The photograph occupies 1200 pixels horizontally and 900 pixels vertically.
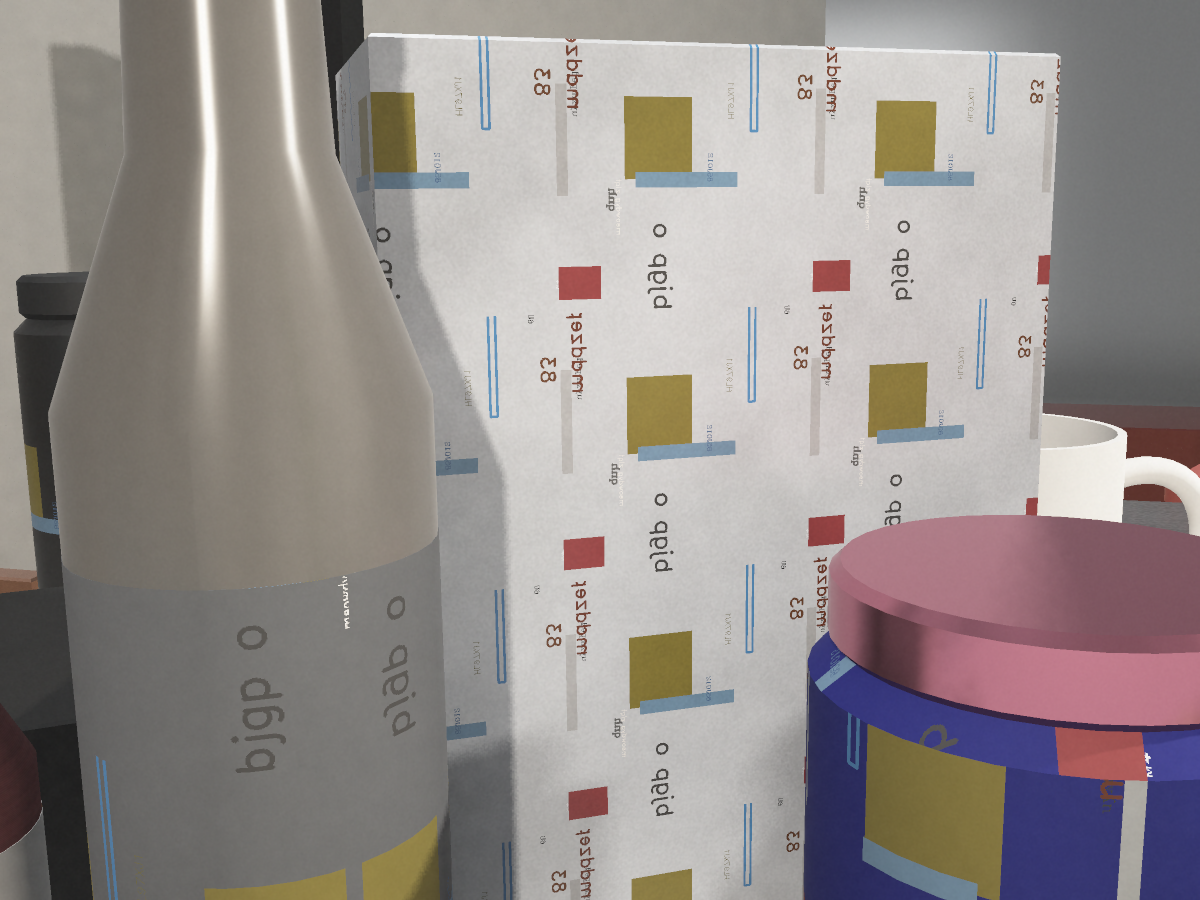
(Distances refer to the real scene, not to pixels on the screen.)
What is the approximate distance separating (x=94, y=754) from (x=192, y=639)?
0.030m

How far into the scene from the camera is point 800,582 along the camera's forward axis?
284mm

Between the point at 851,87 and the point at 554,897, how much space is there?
189 mm

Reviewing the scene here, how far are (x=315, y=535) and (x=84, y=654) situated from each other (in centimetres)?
4.2

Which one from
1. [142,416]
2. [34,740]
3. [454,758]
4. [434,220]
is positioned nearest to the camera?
[142,416]

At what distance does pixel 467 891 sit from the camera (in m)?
0.272

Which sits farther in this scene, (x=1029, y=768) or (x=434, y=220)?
(x=434, y=220)

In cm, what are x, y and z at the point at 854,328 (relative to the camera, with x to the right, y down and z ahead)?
(5.7, -2.7, 27.7)

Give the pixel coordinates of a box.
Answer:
(688, 405)

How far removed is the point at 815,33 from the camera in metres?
5.094

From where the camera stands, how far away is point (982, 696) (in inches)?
7.43

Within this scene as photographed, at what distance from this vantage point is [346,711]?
188 mm

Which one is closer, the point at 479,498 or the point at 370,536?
the point at 370,536

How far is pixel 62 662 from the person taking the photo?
0.330m

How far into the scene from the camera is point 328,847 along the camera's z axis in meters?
0.190

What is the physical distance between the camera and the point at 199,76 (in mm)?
179

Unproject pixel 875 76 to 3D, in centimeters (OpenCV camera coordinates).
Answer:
(5.9, -8.0, 26.8)

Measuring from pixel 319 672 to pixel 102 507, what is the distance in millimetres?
39
